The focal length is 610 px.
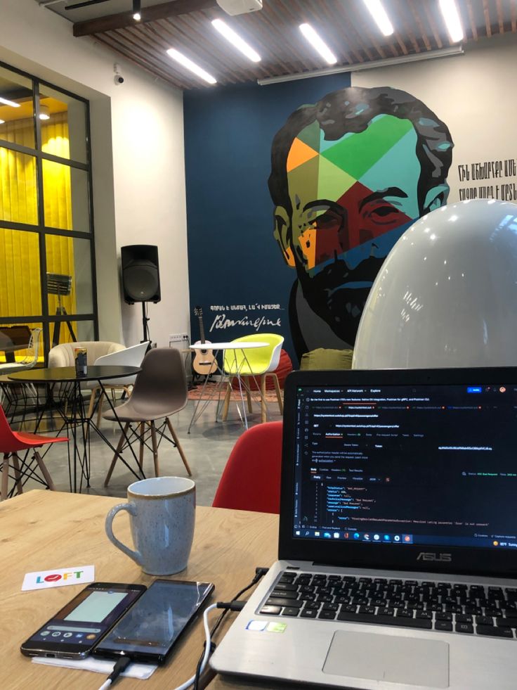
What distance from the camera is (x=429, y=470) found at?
29.8 inches

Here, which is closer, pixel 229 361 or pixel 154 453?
pixel 154 453

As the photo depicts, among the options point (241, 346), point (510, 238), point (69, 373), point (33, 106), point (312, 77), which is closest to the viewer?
point (510, 238)

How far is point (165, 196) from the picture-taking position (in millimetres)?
8273

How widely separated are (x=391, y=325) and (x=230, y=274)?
24.9 feet

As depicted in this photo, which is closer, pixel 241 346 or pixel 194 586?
pixel 194 586

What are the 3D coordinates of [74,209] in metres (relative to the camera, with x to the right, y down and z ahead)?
(-2.16, -1.60, 7.13)

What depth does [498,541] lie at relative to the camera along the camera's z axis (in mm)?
727

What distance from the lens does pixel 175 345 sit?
8461 mm

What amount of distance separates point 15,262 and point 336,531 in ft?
20.2

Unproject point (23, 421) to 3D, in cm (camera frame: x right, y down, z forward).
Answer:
(-215, 70, 555)

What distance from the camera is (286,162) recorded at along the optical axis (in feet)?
26.6

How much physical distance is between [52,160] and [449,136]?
15.3 ft

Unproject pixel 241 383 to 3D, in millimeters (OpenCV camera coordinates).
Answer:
(-188, 439, 6883)

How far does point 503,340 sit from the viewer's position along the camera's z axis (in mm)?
994

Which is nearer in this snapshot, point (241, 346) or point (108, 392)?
point (241, 346)

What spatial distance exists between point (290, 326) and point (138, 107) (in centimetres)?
343

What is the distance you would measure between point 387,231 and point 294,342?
6.21 feet

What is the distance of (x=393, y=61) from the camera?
24.4 feet

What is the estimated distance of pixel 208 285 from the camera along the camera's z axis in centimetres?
873

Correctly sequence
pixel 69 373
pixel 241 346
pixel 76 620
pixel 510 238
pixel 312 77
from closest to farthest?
pixel 76 620 < pixel 510 238 < pixel 69 373 < pixel 241 346 < pixel 312 77

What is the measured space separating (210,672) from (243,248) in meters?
8.05

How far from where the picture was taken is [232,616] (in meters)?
0.69
